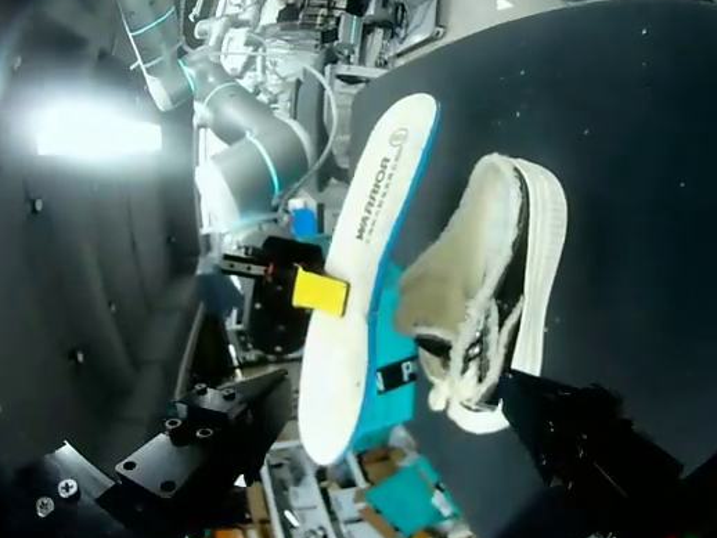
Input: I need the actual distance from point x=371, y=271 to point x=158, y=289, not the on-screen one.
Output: 16ft.
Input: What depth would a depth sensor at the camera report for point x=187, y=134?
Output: 12ft.
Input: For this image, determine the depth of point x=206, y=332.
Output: 14ft.
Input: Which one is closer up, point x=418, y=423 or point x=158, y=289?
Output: Point x=418, y=423.
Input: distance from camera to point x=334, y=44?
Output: 8ft.
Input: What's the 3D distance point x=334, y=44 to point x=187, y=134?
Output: 9ft.
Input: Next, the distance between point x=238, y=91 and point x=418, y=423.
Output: 2ft.
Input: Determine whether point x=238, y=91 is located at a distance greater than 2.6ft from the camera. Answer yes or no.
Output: No.
